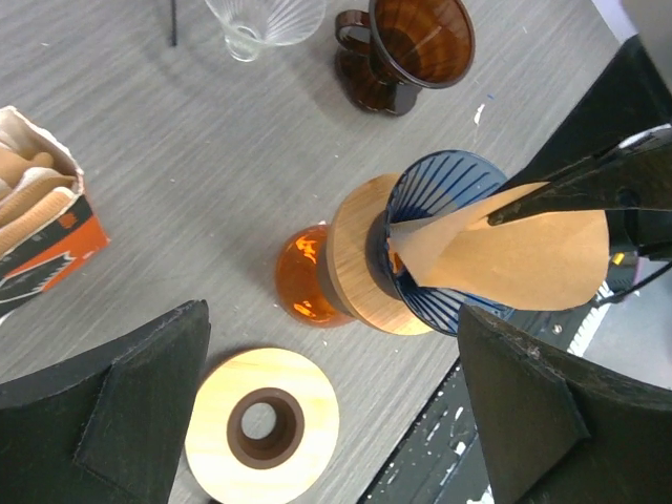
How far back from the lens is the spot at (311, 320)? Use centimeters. I'd say 38.5cm.
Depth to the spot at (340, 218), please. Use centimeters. Maybe 26.3cm.
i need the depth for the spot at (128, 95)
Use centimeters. Looks like 35.8cm.
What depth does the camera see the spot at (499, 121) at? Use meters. The spot at (499, 121) sits about 0.515m away.
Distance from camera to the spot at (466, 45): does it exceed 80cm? No
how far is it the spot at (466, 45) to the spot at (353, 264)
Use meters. Around 0.259m, point to point.
